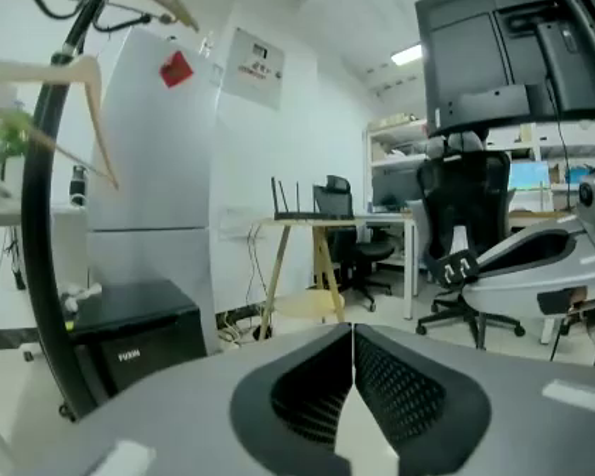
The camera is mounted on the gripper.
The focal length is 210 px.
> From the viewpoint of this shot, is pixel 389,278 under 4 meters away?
Yes.
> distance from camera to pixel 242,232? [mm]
1444 millimeters.
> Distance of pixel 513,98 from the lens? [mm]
306 millimeters.
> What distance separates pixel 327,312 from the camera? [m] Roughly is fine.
0.99 meters.
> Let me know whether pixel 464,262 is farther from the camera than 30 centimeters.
No.
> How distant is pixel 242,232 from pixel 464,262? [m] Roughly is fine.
1.41 meters.
